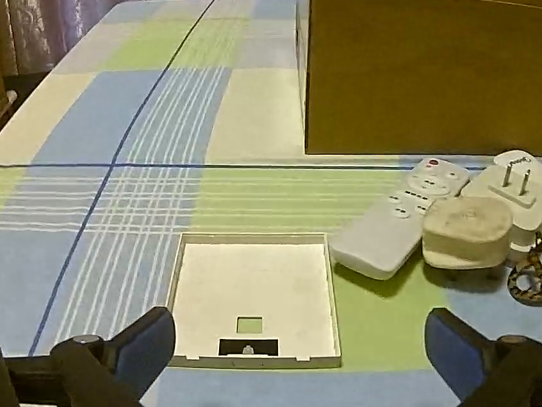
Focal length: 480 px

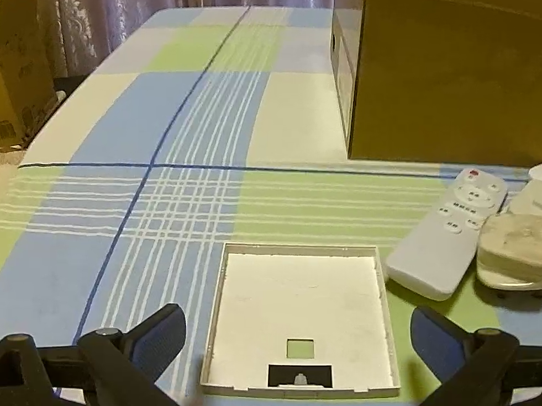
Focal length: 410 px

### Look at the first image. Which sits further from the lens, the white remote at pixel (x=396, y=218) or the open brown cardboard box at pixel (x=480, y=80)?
The open brown cardboard box.

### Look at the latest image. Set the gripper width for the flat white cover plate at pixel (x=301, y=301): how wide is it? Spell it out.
Nine centimetres.

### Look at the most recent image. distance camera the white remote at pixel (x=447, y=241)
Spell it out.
Twenty-two centimetres.

